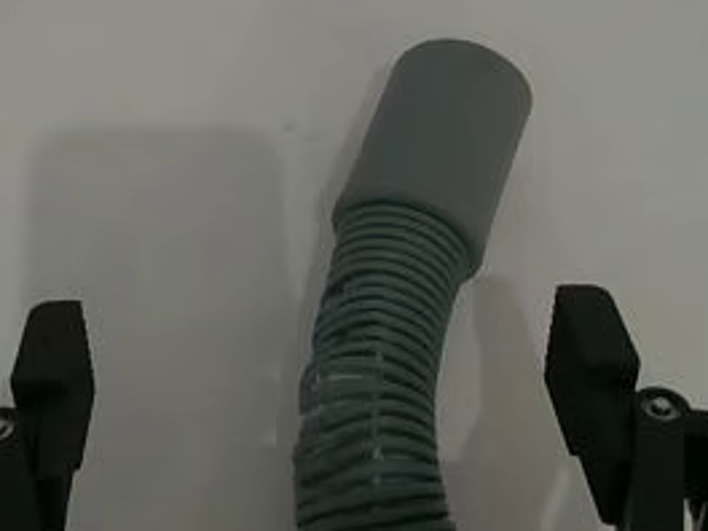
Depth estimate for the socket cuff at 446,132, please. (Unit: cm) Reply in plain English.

17.2 cm.

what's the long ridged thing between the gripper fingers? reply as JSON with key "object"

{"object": "corrugated hose"}

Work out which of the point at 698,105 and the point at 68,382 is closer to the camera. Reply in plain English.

That would be the point at 68,382.

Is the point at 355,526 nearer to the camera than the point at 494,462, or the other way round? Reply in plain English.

The closer one is the point at 355,526.

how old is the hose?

Can't tell from the photo.

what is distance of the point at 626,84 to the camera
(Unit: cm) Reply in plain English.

The point at 626,84 sits about 21.5 cm away.

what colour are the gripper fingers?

The gripper fingers are black.

